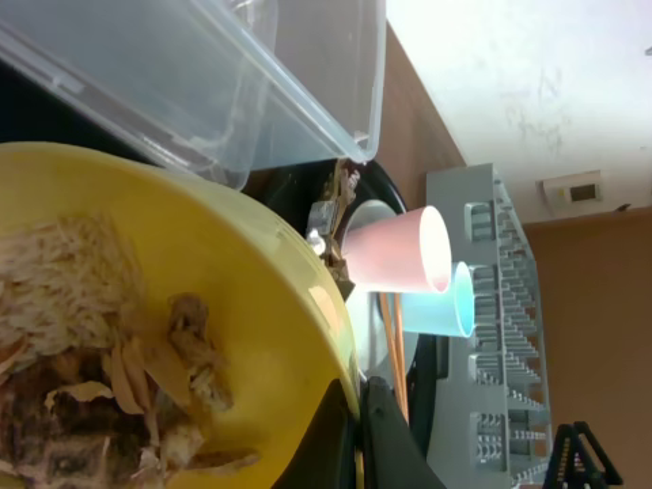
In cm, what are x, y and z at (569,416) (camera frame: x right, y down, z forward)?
(54.3, 38.4, 93.4)

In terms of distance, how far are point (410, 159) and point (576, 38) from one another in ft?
0.97

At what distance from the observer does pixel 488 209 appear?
0.61 m

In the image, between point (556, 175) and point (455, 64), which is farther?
point (556, 175)

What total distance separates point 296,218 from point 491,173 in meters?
0.39

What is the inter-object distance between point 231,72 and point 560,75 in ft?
2.18

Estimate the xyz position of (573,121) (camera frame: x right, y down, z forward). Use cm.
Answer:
(45.1, -22.4, 76.5)

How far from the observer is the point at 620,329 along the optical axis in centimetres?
94.8

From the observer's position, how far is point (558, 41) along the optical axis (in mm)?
611

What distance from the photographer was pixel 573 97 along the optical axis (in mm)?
711

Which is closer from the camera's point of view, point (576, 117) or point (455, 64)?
point (455, 64)

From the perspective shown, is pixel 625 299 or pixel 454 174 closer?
pixel 454 174

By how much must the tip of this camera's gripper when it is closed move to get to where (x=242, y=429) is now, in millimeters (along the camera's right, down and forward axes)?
(-32, 21, 38)

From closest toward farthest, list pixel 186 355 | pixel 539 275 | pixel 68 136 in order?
pixel 186 355 < pixel 68 136 < pixel 539 275

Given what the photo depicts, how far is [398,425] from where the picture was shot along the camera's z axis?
0.07 metres

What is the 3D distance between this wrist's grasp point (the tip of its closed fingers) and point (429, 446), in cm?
49.5

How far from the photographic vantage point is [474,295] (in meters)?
0.58

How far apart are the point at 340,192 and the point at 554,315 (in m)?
0.89

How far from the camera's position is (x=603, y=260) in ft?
3.36

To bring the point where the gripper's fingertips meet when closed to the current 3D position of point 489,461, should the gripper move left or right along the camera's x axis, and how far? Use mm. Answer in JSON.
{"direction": "right", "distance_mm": 183}

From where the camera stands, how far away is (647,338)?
2.999 ft

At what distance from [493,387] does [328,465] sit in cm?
52.2

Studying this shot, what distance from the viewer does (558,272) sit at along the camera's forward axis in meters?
1.07

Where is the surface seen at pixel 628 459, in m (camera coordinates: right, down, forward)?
(0.622, 0.444, 0.851)

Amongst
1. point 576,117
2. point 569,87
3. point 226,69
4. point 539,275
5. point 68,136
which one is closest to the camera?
point 226,69

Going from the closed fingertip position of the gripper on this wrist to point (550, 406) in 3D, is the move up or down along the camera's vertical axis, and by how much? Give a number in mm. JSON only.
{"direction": "down", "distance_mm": 337}

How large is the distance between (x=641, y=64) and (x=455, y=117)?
0.29 m
